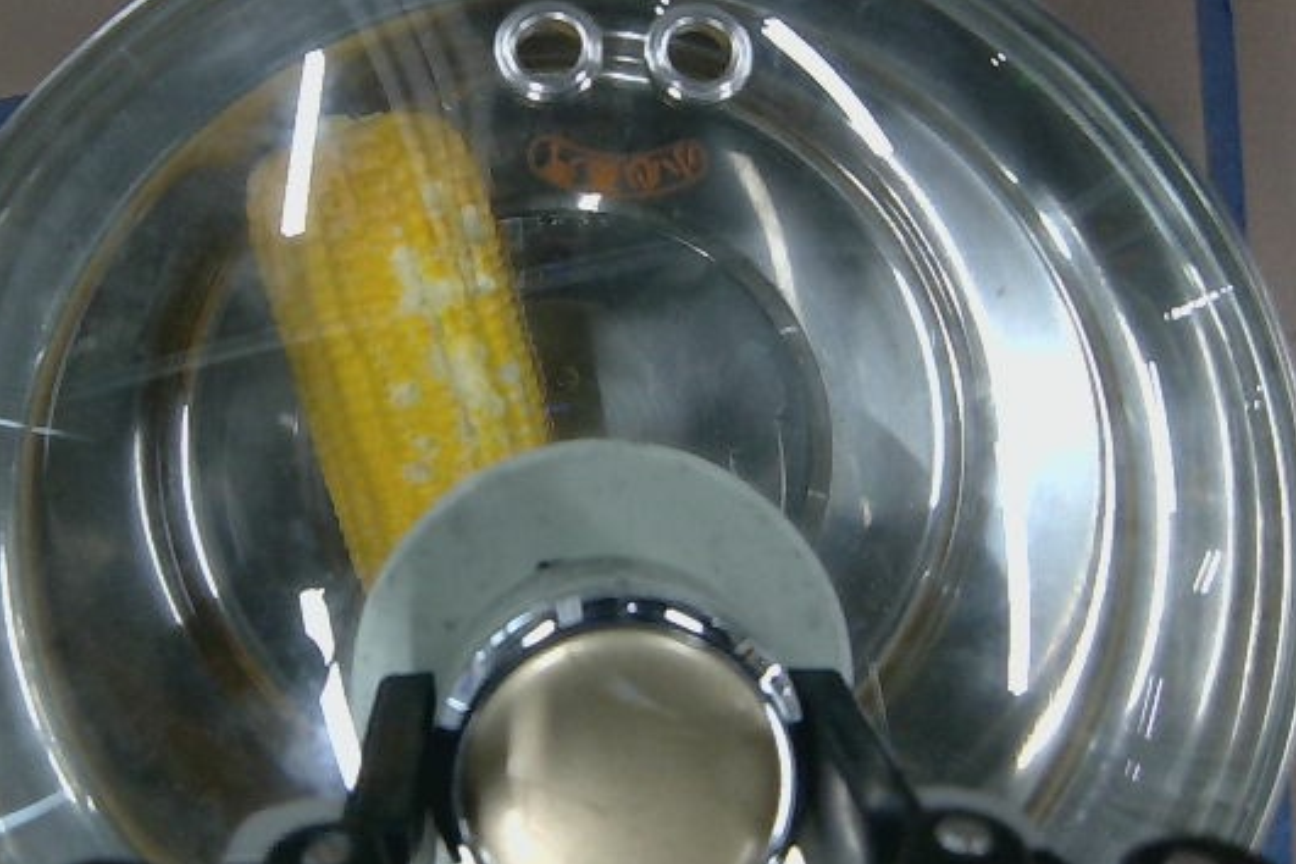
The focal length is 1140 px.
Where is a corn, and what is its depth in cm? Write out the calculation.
Position in the image: (386, 281)
Endpoints: (291, 367), (515, 298)
Size in the image = √((515 − 291)² + (367 − 298)²) = 234 px
Actual size ≈ 4.8 cm
Distance = focal length × actual size / size in the image = 1140 × 4.8 / 234 = 23.4 cm
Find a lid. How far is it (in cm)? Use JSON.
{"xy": [496, 159], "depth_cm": 22.6}
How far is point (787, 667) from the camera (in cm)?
15.2
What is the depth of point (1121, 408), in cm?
20.7
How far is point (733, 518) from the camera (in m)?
0.153
